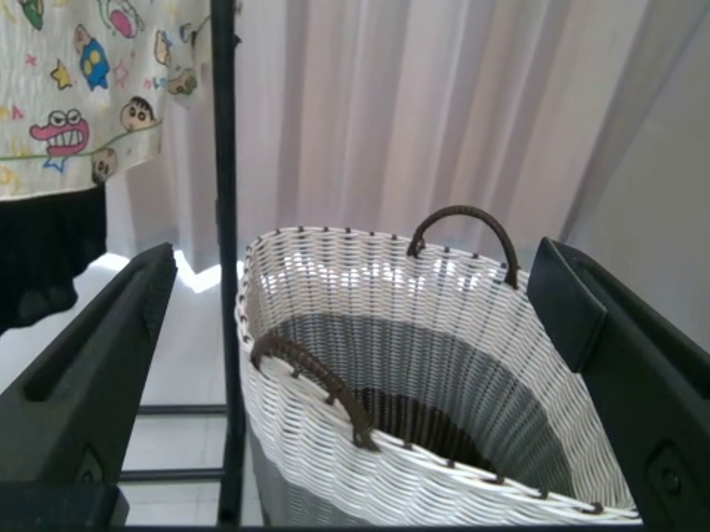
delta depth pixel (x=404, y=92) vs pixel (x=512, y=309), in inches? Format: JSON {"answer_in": 16.9}
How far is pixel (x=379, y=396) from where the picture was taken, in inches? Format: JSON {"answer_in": 32.7}
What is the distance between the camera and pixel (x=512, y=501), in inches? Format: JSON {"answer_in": 15.0}
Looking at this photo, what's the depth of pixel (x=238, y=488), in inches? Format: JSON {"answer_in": 32.2}
